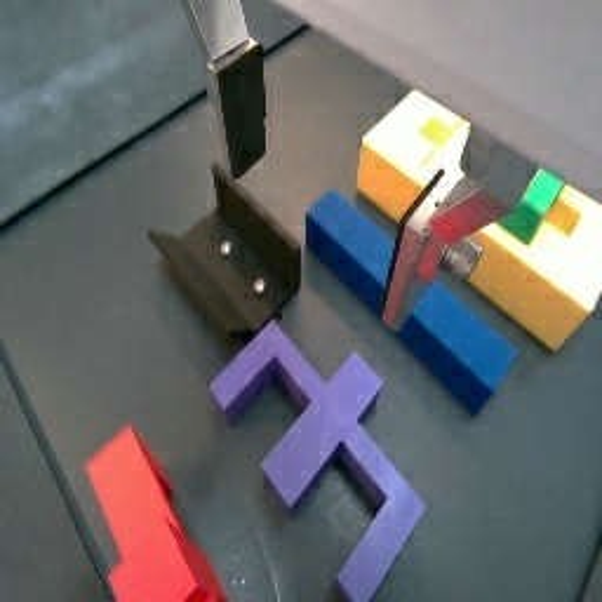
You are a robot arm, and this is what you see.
the yellow board at column 537, row 288 distance to camera: 31 cm
the fixture at column 231, row 255 distance to camera: 37 cm
the spot at column 527, row 495 distance to camera: 28 cm
the spot at column 114, row 431 distance to camera: 30 cm
the spot at column 144, row 191 distance to camera: 42 cm
the spot at column 292, row 24 distance to camera: 56 cm
the spot at column 382, row 464 distance to camera: 26 cm
